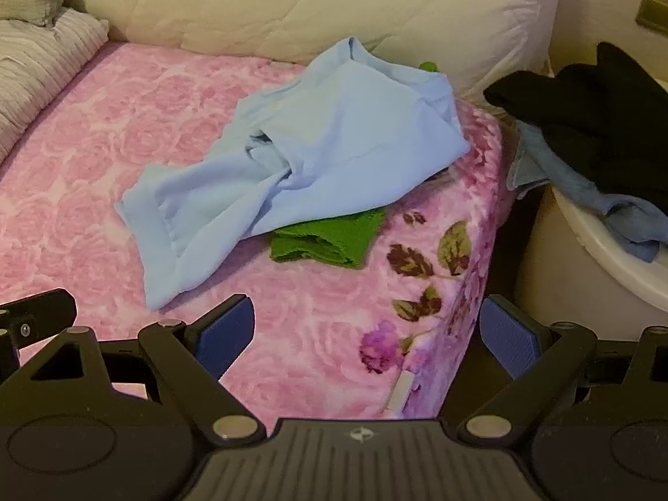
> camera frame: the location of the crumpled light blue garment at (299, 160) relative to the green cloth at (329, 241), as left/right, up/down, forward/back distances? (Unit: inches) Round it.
2 inches to the left / 4 inches up / 2 inches forward.
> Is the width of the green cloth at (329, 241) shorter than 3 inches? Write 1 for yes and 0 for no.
1
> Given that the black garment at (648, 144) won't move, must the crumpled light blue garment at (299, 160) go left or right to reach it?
Right.
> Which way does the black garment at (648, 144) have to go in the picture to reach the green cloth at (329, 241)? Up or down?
Down.
